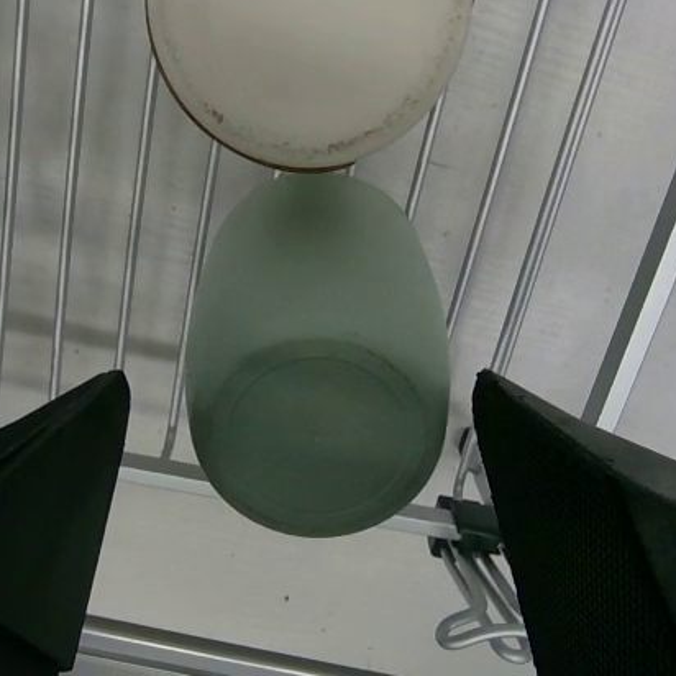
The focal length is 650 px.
Which side edge of the frame is the dish rack at column 491, row 617 farthest from: left or right?
=> left
Which half of the photo should I crop off to keep the part of the dish rack at column 491, row 617, right or left?
=> left
